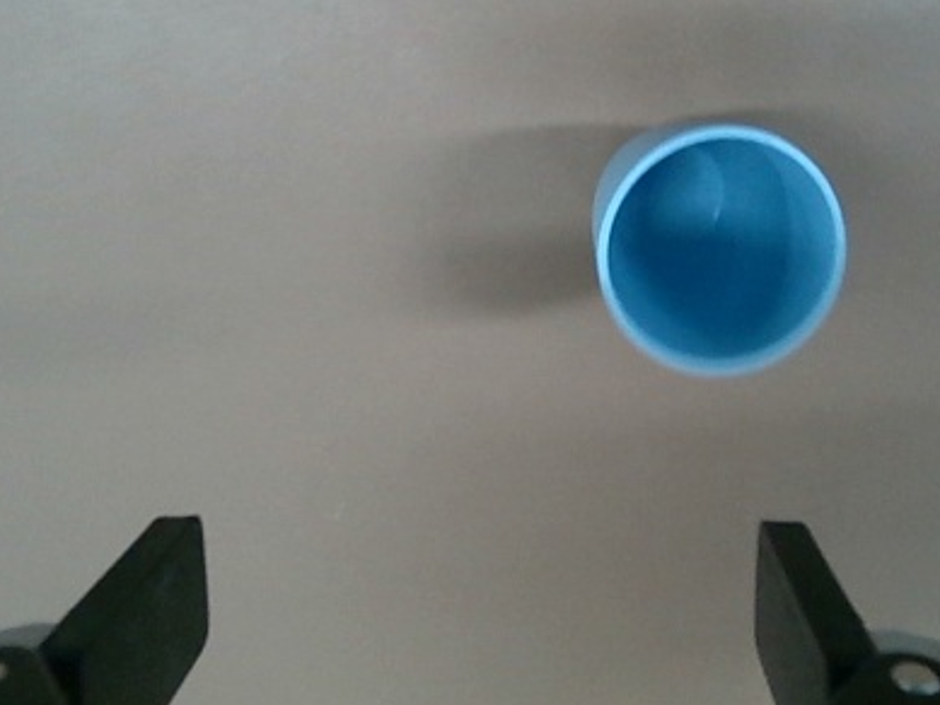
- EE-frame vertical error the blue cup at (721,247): up 0.033 m
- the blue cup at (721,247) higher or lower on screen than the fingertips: higher
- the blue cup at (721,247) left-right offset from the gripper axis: right 0.083 m
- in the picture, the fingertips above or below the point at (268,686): above
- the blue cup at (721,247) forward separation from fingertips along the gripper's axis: 0.218 m
